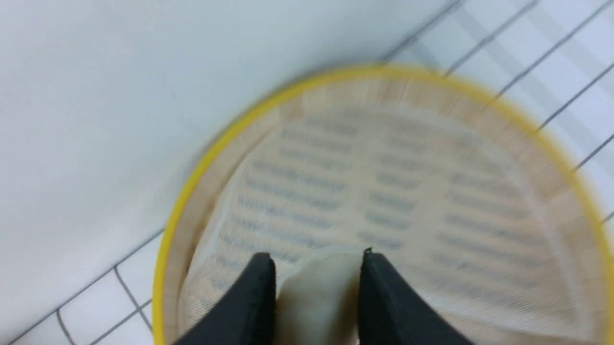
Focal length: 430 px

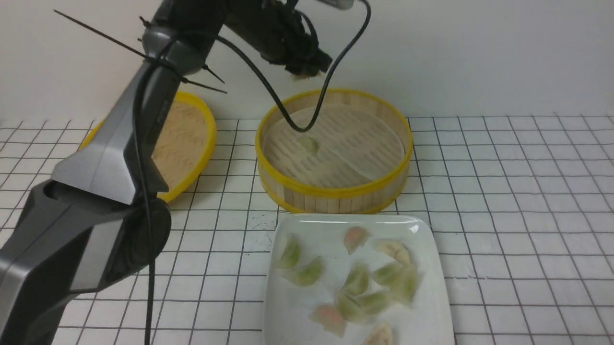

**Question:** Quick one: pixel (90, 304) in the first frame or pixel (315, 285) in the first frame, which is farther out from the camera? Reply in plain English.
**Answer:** Seen from the camera, of pixel (315, 285) in the first frame and pixel (90, 304) in the first frame the further one is pixel (90, 304) in the first frame.

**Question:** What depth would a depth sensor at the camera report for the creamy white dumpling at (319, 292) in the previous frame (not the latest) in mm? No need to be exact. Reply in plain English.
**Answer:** Relative to the camera, the creamy white dumpling at (319, 292) in the previous frame (not the latest) sits at a depth of 107 mm.

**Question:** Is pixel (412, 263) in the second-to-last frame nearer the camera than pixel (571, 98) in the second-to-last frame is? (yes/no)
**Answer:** Yes

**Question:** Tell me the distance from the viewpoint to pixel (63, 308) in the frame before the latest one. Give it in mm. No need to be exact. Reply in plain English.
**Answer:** The camera is separated from pixel (63, 308) in the frame before the latest one by 294 mm.

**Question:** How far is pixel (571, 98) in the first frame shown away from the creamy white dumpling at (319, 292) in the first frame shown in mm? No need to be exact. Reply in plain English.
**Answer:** Measured in 3D, the distance from pixel (571, 98) in the first frame shown to the creamy white dumpling at (319, 292) in the first frame shown is 338 mm.

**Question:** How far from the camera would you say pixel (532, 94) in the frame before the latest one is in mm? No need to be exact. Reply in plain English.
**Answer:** The range from the camera to pixel (532, 94) in the frame before the latest one is 355 mm.

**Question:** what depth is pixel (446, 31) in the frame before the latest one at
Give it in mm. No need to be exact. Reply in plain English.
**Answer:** Pixel (446, 31) in the frame before the latest one has a depth from the camera of 372 mm.

